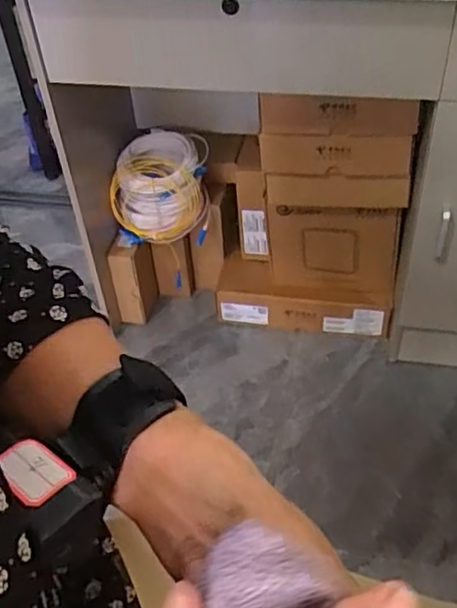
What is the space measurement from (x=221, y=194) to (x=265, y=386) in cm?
41.5

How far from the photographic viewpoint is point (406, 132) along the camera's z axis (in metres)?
0.894

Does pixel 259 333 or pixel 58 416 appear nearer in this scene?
pixel 58 416

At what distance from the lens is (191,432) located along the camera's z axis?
10.93 inches

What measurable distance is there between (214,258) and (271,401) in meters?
0.332

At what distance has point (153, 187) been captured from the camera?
1134 mm

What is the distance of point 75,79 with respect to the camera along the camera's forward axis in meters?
0.867

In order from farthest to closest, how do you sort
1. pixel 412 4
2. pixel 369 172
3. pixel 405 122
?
pixel 369 172
pixel 405 122
pixel 412 4

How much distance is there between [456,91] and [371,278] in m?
0.478

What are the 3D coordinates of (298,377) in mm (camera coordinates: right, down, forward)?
(140, 144, 1184)

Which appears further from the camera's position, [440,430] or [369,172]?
[440,430]

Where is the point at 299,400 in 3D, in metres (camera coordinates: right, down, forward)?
(0.137, 0.182, 1.143)

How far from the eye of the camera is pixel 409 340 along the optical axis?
1.189 meters

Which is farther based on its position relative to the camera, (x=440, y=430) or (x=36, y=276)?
(x=440, y=430)

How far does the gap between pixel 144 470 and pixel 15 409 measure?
3.28 inches

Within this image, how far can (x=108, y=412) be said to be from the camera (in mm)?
287

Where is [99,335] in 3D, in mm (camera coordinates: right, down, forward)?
(-69, 16, 322)

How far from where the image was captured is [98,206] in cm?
118.5

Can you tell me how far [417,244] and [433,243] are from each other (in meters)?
0.051

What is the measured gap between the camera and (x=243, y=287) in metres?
1.263

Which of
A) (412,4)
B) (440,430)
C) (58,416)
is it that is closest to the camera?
(58,416)

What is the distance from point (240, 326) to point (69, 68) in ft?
2.097

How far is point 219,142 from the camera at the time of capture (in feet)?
4.137
